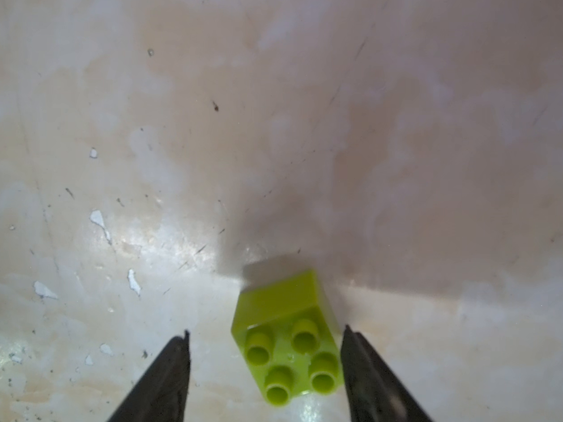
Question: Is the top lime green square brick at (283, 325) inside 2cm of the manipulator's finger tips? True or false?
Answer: true

